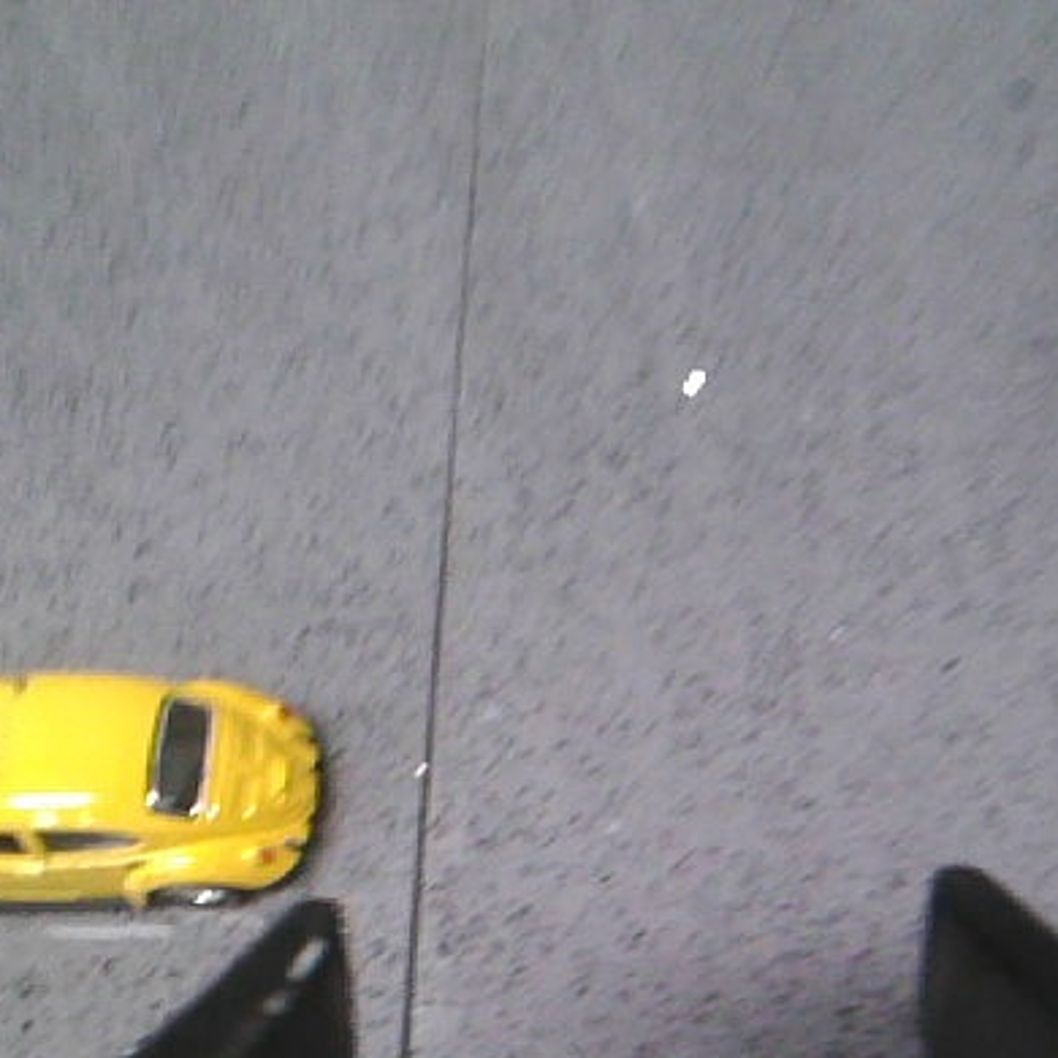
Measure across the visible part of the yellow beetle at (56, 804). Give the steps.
Actual size ~ 4.6 cm
Edges: (52, 673), (59, 898)
Size in pixels = sqrt((59 - 52)**2 + (898 - 673)**2) = 225 px
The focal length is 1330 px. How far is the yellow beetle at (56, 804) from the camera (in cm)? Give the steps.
Depth = focal length * actual size / size in pixels = 1330 * 4.6 / 225 = 27.2 cm
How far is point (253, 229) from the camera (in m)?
0.395
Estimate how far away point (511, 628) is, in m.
0.320
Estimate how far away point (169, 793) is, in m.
0.268
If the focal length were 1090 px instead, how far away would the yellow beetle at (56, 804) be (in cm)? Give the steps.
Depth = focal length * actual size / size in pixels = 1090 * 4.6 / 225 = 22.3 cm
